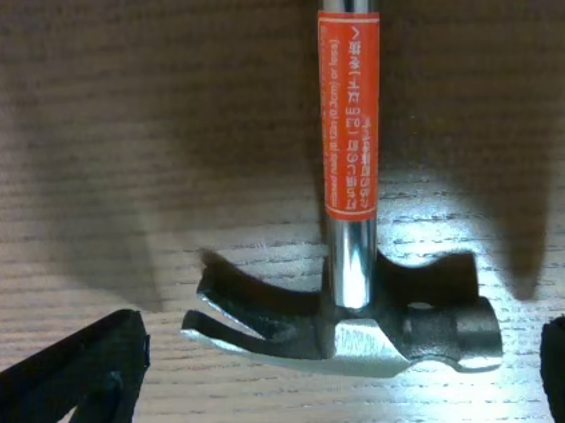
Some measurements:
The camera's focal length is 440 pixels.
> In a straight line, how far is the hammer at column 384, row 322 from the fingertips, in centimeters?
1.2
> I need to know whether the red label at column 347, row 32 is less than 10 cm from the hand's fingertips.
Yes.
